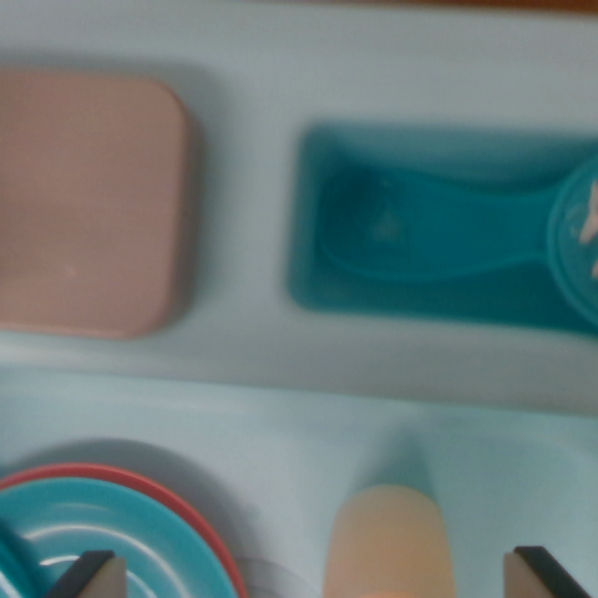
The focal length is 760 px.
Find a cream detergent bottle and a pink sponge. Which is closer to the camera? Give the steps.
Cream detergent bottle: pixel (390, 542), depth ~ 16.1 cm
Pink sponge: pixel (44, 199), depth ~ 14.0 cm
Compare the depths: 14.0 < 16.1
Answer: pink sponge
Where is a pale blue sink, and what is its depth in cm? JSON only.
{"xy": [287, 361], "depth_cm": 15.2}
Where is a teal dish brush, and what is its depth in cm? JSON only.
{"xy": [511, 237], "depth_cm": 16.4}
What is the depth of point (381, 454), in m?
0.213
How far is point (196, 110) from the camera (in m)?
0.152
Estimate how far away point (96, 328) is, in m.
0.140
